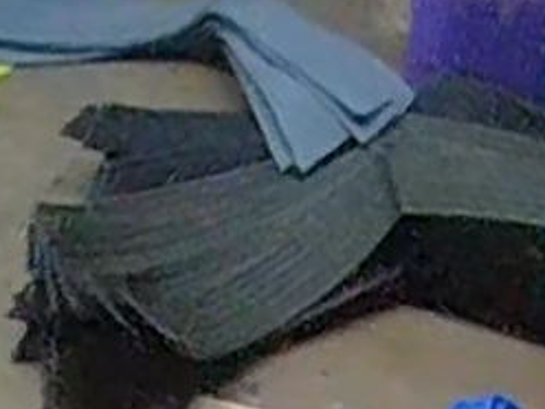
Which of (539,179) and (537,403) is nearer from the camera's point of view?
(537,403)

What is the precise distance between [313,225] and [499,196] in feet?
0.285

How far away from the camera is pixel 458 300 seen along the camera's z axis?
56.4 cm

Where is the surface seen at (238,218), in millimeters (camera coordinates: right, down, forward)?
(-16, 7, 591)

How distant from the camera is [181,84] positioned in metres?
0.707

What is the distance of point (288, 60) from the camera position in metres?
0.657

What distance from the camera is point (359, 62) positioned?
2.155ft

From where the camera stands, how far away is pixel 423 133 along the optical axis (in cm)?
61.2

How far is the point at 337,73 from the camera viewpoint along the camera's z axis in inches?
25.42

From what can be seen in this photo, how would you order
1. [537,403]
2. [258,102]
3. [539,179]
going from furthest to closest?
[258,102]
[539,179]
[537,403]

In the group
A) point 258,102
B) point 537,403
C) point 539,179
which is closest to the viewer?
point 537,403

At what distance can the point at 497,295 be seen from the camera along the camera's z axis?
55.4 centimetres

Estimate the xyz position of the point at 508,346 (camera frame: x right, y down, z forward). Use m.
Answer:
(0.104, 0.062, 0.553)

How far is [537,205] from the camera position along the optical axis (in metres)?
0.561

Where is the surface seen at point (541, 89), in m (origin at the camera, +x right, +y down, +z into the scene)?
(0.152, -0.065, 0.715)

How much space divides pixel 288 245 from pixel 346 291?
0.114 feet

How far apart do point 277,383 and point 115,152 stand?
0.148m

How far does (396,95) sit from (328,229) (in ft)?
0.309

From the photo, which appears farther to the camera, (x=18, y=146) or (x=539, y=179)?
(x=18, y=146)

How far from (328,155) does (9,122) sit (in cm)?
18.8

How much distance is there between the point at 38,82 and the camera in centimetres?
73.2
